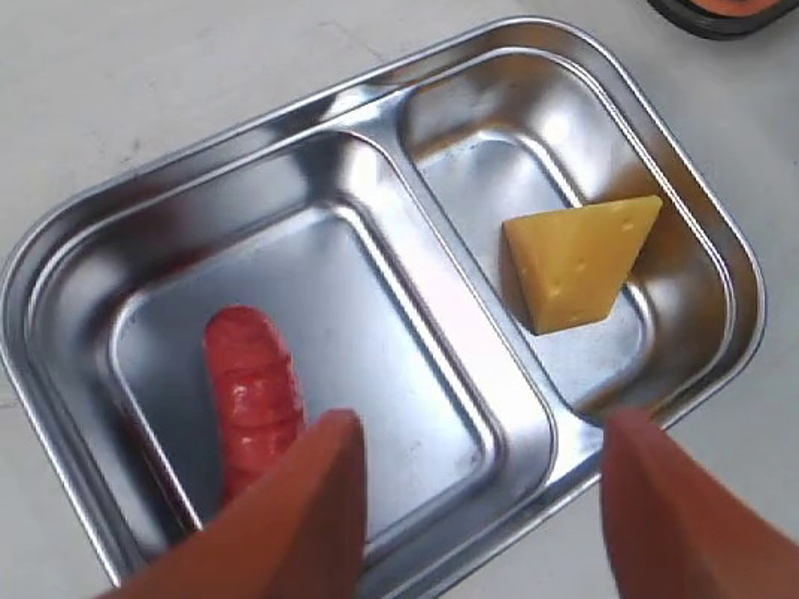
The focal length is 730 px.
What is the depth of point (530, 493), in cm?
23.2
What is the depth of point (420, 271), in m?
0.27
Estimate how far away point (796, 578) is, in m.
0.07
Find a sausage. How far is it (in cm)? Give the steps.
Pixel: (257, 395)
Endpoints: (216, 406), (299, 395)
Apparent size = sqrt((299 - 216)^2 + (406 - 395)^2) = 84 px
True size ≈ 2.6 cm
Depth = focal length * true size / apparent size = 730 * 2.6 / 84 = 22.6 cm
